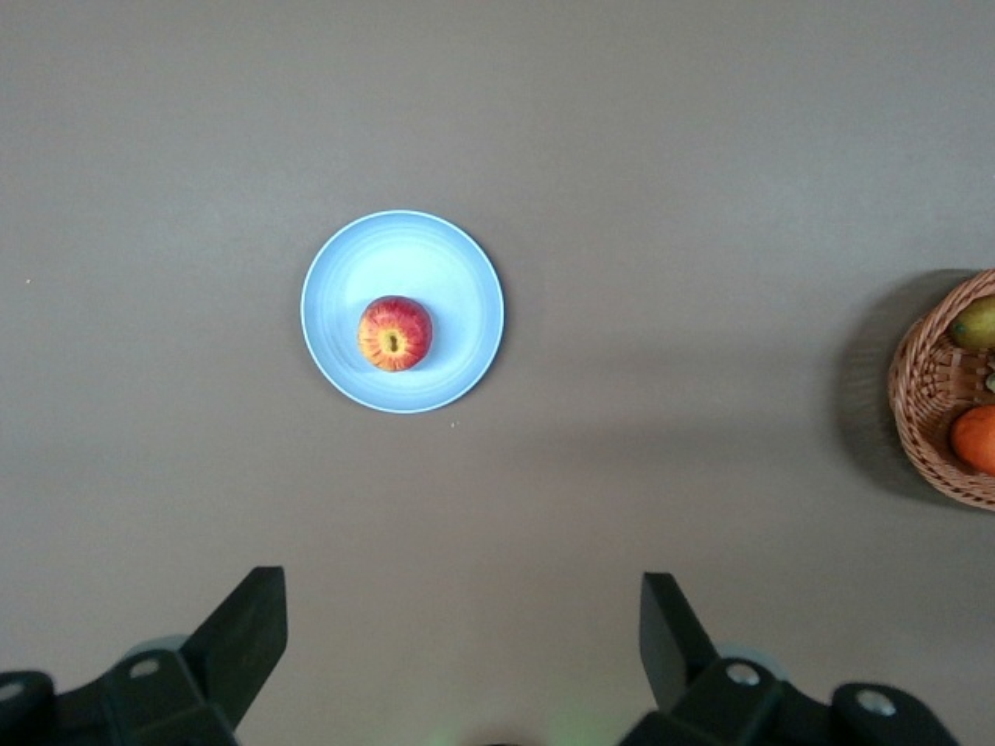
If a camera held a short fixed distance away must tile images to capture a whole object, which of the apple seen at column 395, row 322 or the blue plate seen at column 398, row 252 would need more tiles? the blue plate
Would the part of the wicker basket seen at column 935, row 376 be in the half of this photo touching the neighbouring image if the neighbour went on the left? no
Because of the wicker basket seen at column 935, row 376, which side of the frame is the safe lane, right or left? left
